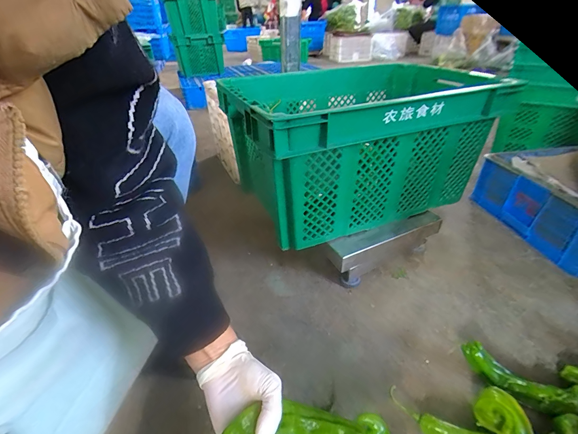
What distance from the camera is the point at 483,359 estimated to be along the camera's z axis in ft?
1.670

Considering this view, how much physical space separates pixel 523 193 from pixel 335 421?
0.811 meters

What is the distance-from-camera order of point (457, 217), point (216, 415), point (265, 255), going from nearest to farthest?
point (216, 415) < point (265, 255) < point (457, 217)

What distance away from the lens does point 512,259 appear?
791 millimetres

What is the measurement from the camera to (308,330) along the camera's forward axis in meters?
0.624

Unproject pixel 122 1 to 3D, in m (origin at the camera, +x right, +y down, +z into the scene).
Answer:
(-0.081, -0.105, 0.148)

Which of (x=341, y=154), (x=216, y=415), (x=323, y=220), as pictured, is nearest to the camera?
(x=216, y=415)

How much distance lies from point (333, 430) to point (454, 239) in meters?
0.708

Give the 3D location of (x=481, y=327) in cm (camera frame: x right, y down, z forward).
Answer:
(37.5, 21.5, 59.5)

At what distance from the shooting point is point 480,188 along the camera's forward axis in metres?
1.013

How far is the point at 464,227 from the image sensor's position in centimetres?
91.9

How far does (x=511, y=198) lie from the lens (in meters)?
0.872

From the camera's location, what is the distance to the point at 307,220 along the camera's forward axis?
0.630 metres

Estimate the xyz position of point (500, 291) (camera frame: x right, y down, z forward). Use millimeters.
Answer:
(488, 171, 706)

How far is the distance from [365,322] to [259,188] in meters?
0.409

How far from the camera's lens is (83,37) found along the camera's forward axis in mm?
146

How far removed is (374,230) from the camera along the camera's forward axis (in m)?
0.732

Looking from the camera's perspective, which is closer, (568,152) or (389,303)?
(389,303)

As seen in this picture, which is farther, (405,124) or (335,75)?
(335,75)

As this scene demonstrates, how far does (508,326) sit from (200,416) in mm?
609

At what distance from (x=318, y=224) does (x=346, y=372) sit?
0.939 ft

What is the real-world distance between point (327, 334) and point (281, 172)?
0.337 m
